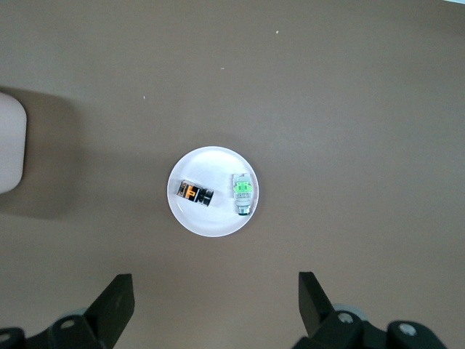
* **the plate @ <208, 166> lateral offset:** 4 cm left
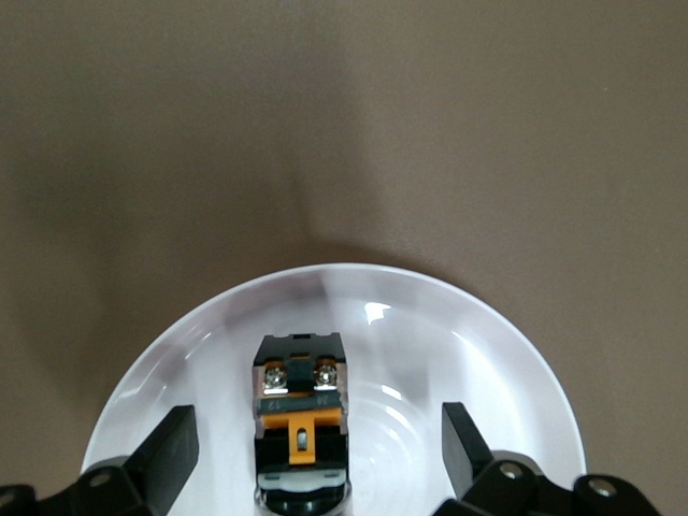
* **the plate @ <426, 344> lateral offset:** 4 cm right
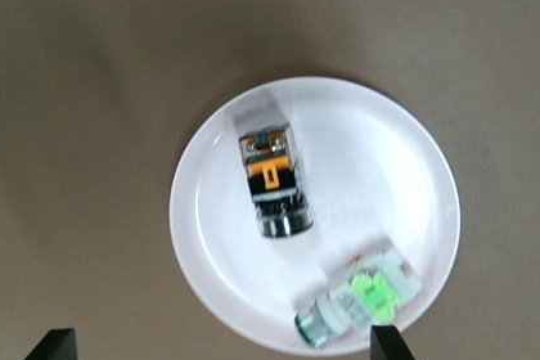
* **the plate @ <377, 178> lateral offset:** 9 cm right
